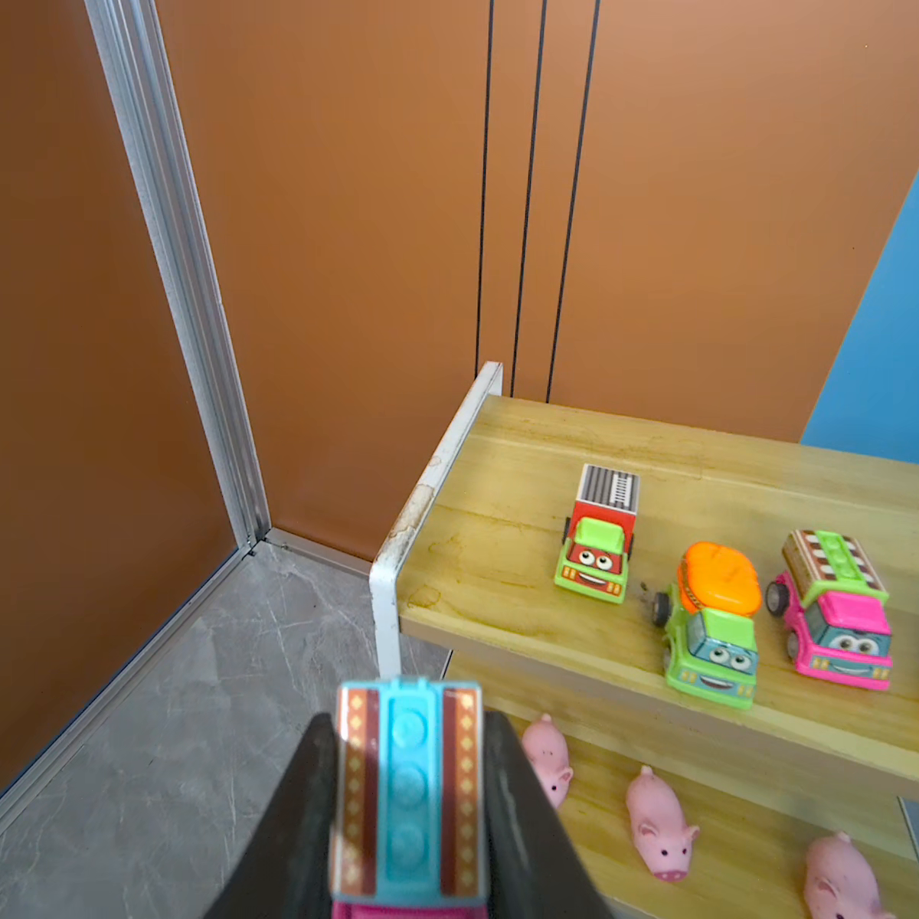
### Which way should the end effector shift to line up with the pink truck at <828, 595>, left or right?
right

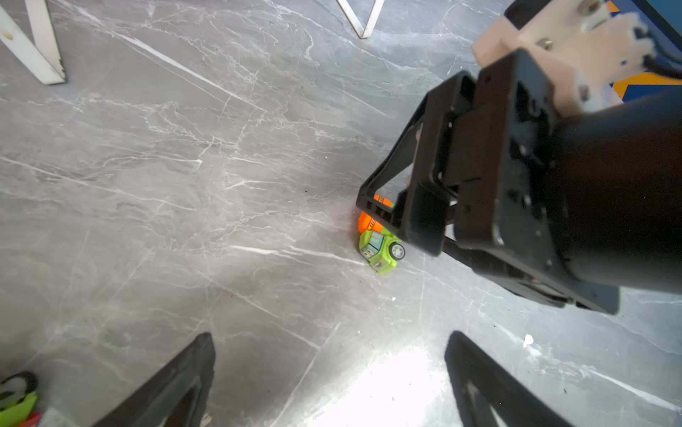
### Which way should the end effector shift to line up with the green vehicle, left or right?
right

